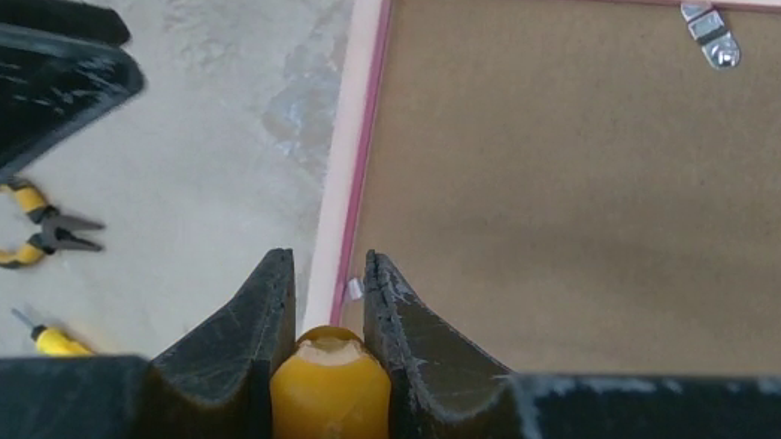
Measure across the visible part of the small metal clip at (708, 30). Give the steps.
Physical span ≈ 2.0 cm
Edge pixels: (691, 3), (732, 67)
Apparent span = sqrt((732 - 691)^2 + (67 - 3)^2) = 76 px
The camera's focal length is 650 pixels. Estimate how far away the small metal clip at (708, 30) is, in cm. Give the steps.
Depth = focal length * physical span / apparent span = 650 * 2.0 / 76 = 17.1 cm
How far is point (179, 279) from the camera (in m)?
0.361
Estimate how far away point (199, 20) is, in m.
0.347
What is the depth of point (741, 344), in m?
0.168
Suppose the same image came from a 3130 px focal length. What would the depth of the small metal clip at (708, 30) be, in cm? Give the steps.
Depth = focal length * physical span / apparent span = 3130 * 2.0 / 76 = 82.4 cm
